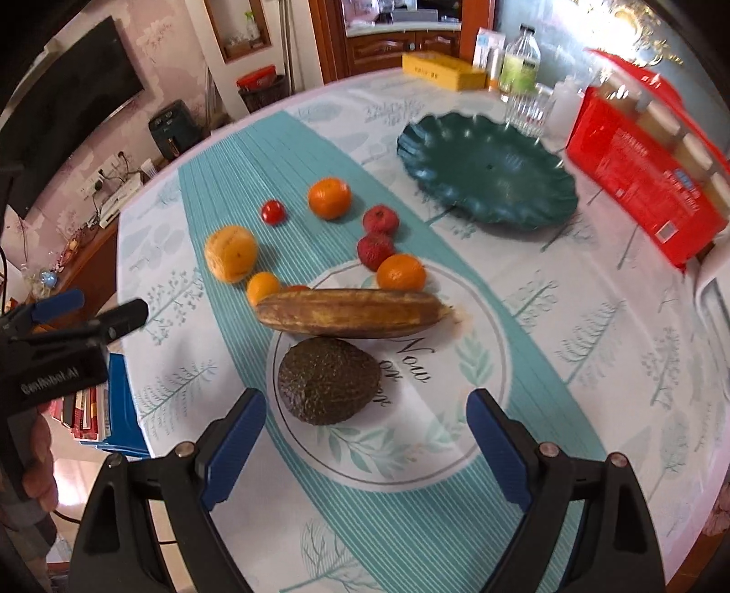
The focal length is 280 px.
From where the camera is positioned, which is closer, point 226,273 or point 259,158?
point 226,273

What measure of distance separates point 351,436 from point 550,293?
22.6cm

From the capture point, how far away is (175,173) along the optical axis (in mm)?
372

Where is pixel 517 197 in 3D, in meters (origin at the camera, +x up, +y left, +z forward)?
(0.138, -0.179, 0.275)

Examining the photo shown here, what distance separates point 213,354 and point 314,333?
0.121 m

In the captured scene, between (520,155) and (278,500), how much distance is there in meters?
0.493

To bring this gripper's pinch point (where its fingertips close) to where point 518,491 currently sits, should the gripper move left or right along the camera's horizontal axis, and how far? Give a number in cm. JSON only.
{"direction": "right", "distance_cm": 4.7}

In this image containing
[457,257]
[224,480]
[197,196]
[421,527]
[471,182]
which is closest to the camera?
[224,480]

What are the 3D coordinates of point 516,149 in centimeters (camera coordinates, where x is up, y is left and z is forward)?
(23.9, -21.8, 31.2)

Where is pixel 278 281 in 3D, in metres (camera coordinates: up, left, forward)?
(0.028, 0.077, 0.236)

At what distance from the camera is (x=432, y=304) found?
7.29 inches

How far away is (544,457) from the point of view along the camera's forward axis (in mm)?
68

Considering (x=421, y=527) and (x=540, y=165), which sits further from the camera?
(x=540, y=165)

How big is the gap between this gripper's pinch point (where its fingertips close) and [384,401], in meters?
0.085

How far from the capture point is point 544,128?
1.076ft

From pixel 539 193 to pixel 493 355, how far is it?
223 mm

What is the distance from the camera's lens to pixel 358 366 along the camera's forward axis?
0.177 meters

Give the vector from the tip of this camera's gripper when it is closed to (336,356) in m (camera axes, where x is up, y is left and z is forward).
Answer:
(0.010, 0.020, 0.043)

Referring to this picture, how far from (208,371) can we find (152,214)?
1.024 feet

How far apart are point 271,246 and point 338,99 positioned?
1.199 ft

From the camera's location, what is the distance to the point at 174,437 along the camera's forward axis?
0.202 meters

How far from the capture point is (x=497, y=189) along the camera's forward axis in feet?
0.923

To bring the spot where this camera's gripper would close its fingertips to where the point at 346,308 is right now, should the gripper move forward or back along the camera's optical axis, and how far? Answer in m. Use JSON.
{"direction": "forward", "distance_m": 0.045}

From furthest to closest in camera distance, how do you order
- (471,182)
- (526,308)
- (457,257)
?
(471,182), (457,257), (526,308)

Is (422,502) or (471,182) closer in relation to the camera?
(422,502)

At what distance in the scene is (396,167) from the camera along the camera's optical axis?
0.311 metres

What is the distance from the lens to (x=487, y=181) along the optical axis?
0.287 meters
